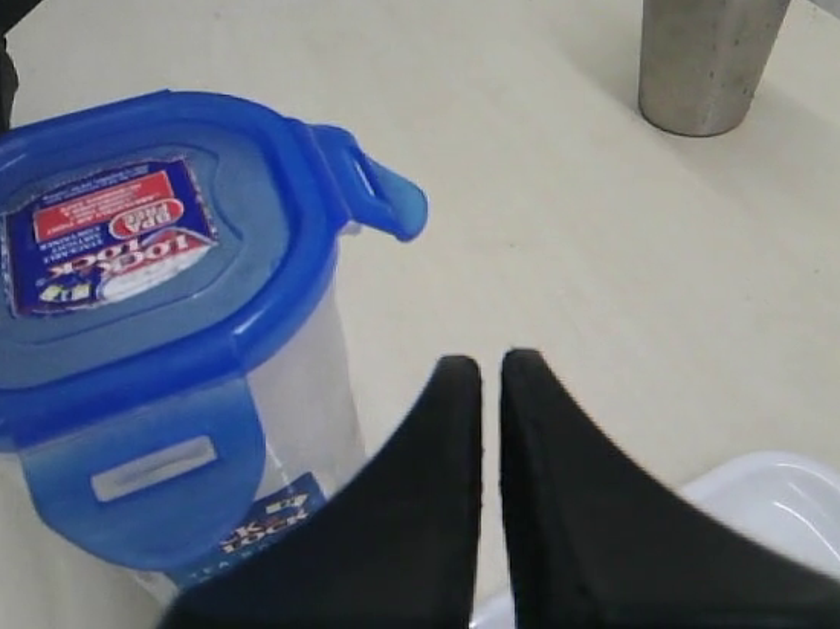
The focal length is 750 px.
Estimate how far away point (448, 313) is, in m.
0.348
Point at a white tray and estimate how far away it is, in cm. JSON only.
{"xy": [785, 499], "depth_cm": 28.7}
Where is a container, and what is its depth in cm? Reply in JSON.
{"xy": [161, 380], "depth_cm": 12.0}
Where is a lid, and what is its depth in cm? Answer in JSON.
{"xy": [153, 231], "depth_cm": 14.2}
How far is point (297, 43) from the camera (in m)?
0.519
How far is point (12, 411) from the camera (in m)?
0.117
